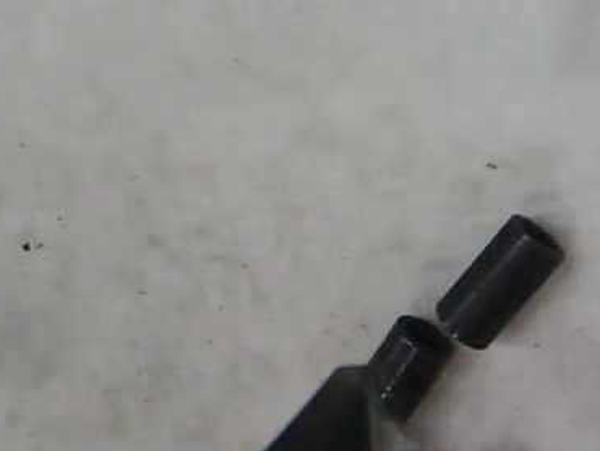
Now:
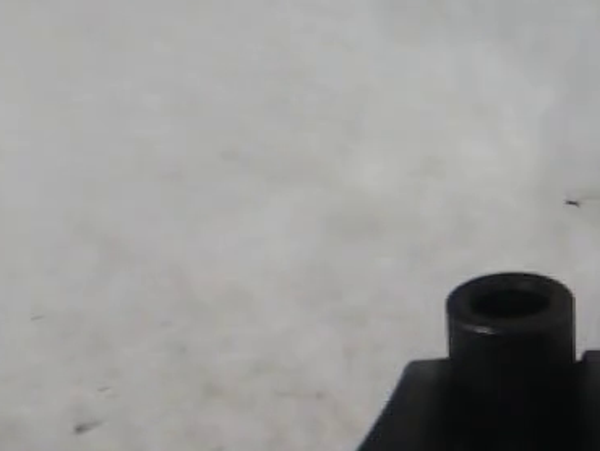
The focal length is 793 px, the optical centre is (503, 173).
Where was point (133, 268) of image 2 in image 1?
[122, 124]
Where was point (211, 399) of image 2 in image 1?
[151, 249]
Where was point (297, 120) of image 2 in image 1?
[299, 46]
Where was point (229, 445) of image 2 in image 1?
[153, 290]
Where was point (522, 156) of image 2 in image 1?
[464, 122]
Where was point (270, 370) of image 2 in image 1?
[210, 237]
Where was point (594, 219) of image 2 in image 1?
[502, 184]
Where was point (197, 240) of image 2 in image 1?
[184, 116]
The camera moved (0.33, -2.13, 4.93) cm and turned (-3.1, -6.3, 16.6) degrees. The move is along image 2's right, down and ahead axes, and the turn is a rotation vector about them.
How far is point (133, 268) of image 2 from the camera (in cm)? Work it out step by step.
In image 1: (122, 124)
Lens distortion: small
Without the rotation = (122, 124) rotated by (3.1, 6.3, -16.6) degrees = (219, 179)
Shift in y = 179 - 268 = -89 px
Pixels from centre = 179 - 173 = 6 px
Depth = (focal length × move down - pixels from centre × move ahead) / shift = (793 × (-2.13) - 6 × 4.93) / (-89) = (-1689.09 - 29.58) / (-89) = -1718.67 / (-89) = 19.3 cm
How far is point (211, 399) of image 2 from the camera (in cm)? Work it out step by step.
In image 1: (151, 249)
Lens distortion: small
Without the rotation = (151, 249) rotated by (3.1, 6.3, -16.6) degrees = (280, 285)
Shift in y = 285 - 399 = -114 px
Pixels from centre = 285 - 173 = 112 px
Depth = (focal length × move down - pixels from centre × move ahead) / shift = (793 × (-2.13) - 112 × 4.93) / (-114) = (-1689.09 - 552.16) / (-114) = -2241.25 / (-114) = 19.7 cm
